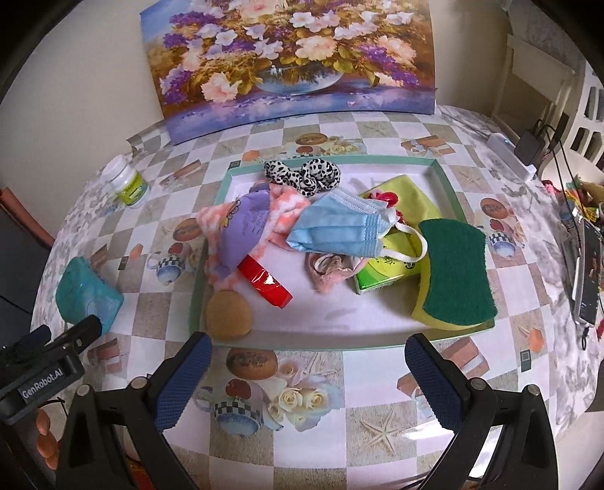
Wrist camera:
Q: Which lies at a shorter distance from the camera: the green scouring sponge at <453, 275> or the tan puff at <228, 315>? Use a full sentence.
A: Of the two, the green scouring sponge at <453, 275> and the tan puff at <228, 315>, the one nearest the camera is the green scouring sponge.
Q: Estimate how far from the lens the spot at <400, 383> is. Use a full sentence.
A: In this image, the depth of the spot at <400, 383> is roughly 0.179 meters.
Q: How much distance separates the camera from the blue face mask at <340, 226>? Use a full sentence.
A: The blue face mask at <340, 226> sits 0.179 meters from the camera.
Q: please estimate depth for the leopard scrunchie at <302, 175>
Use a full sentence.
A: As far as I can tell, the leopard scrunchie at <302, 175> is 0.243 meters from the camera.
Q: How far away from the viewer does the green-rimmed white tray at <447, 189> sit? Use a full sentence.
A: From the lens, the green-rimmed white tray at <447, 189> is about 0.242 meters away.
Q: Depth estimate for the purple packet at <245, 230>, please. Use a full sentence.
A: The purple packet at <245, 230> appears at a camera distance of 0.185 meters.
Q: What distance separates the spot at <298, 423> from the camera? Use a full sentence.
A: Seen from the camera, the spot at <298, 423> lies at a depth of 0.174 meters.
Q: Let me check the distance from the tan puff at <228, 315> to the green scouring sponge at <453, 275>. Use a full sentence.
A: The actual distance between the tan puff at <228, 315> and the green scouring sponge at <453, 275> is close to 0.204 meters.
